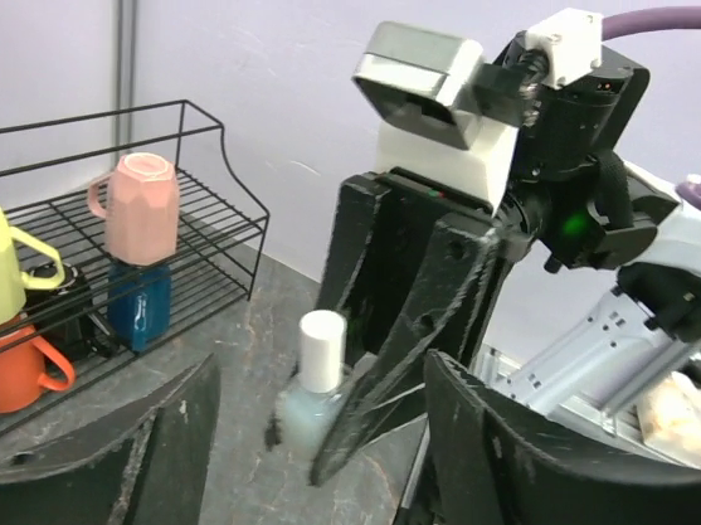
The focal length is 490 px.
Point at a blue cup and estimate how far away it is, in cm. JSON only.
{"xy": [137, 314], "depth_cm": 61.2}
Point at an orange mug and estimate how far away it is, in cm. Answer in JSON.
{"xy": [9, 380], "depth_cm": 51.2}
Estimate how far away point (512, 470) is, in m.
0.081
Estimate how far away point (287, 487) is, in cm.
59.2
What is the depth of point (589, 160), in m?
0.264
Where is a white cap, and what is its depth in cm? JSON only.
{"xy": [322, 327], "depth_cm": 17.9}
